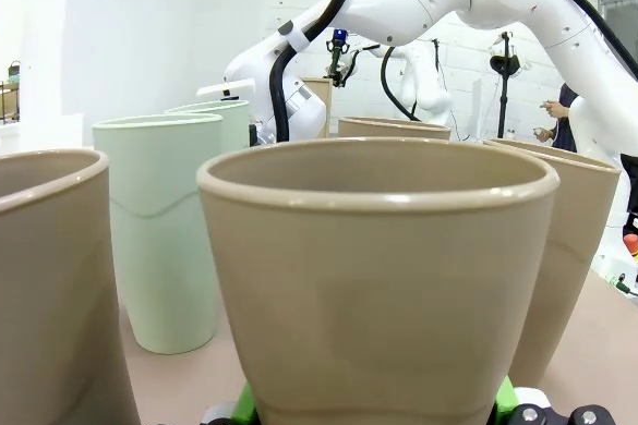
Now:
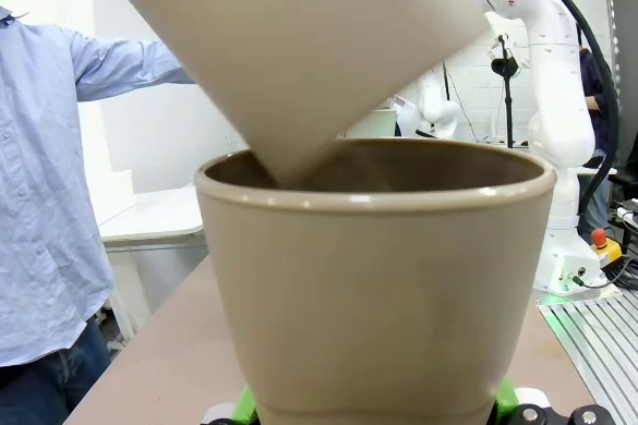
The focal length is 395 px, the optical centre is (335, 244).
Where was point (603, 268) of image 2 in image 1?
[637, 277]
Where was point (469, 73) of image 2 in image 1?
[452, 73]
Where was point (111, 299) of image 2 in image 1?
hidden
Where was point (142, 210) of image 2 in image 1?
hidden
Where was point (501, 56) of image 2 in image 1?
[502, 53]
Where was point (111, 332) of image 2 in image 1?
hidden
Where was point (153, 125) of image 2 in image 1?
[114, 77]
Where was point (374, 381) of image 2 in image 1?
moved
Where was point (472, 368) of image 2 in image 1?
on the gripper
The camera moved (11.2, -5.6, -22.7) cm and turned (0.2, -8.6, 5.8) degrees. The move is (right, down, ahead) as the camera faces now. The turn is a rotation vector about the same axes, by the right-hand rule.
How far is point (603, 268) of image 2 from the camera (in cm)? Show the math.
Same point in image 1: (637, 277)
Lens distortion: too large to triangulate
Estimated depth ≈ 83.1 cm
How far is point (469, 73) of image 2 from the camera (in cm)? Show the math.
Same point in image 1: (452, 73)
Lens distortion: too large to triangulate
Estimated depth ≈ 308.2 cm
